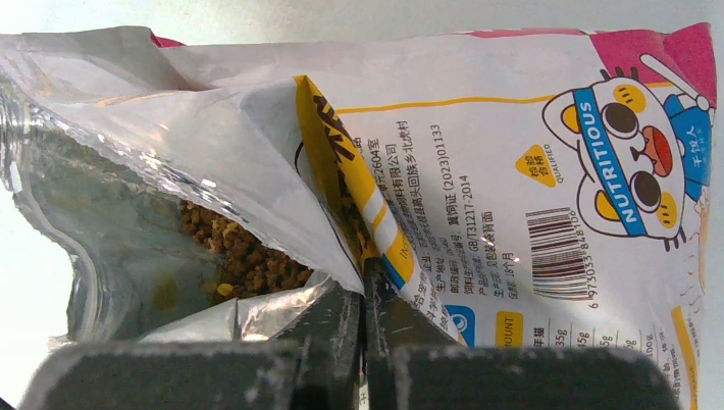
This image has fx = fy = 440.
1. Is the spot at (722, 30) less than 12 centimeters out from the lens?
Nope
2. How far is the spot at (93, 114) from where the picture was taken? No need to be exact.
10 centimeters
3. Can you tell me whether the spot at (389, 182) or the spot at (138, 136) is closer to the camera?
The spot at (138, 136)
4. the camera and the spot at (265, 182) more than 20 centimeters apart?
Nope
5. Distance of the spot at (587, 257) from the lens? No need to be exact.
13 centimeters
